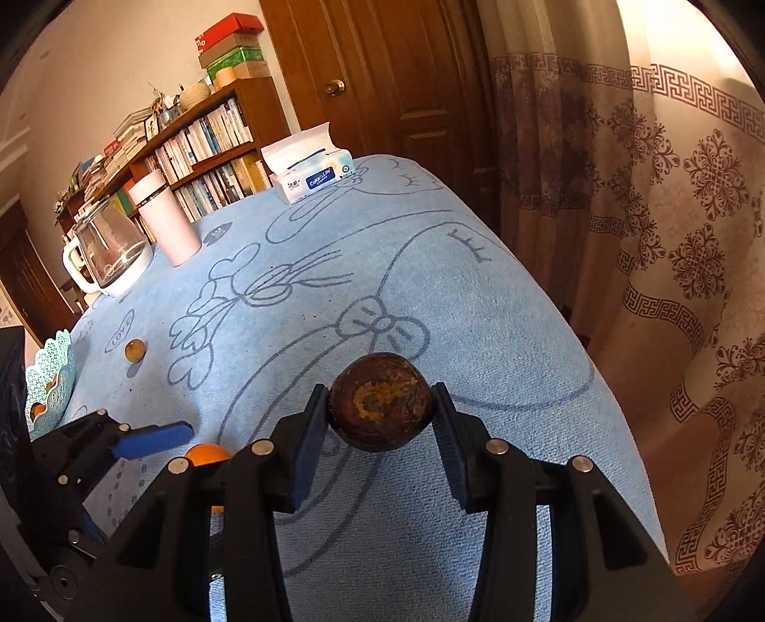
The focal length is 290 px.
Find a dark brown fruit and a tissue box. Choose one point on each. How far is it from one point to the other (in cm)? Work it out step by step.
Dark brown fruit: pixel (381, 398), depth: about 10.4 cm
Tissue box: pixel (306, 162), depth: about 41.4 cm
Gap in the image plane: about 29.7 cm
Depth gap = 41.4 - 10.4 = 31.0 cm
Total distance = sqrt(gap in the image plane^2 + depth gap^2) = sqrt(29.7^2 + 31.0^2) = 42.9 cm
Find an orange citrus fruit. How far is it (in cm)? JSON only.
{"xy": [200, 454], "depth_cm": 12.5}
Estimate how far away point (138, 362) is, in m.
0.244
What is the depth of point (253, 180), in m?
1.012
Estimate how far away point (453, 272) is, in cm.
22.0
